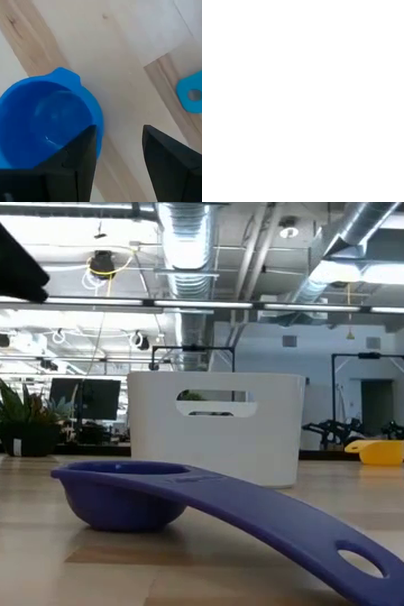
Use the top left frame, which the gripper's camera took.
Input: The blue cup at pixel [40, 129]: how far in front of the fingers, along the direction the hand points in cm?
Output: 4.0 cm
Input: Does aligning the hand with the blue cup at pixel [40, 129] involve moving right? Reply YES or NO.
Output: NO
